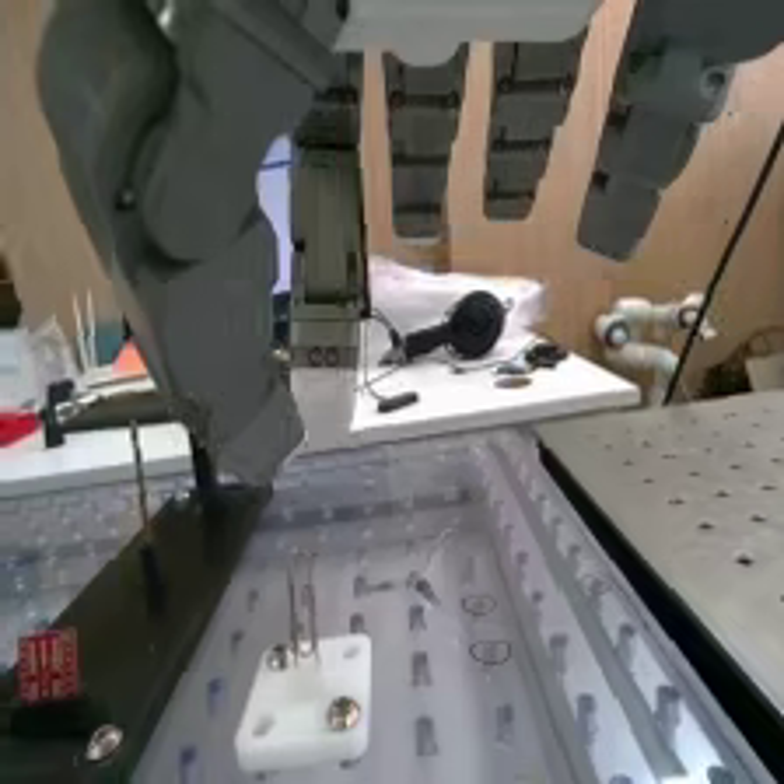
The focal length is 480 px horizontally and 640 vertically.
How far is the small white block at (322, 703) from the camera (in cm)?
16.0
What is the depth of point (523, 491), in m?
0.28
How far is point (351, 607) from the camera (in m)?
0.21
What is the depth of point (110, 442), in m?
0.77
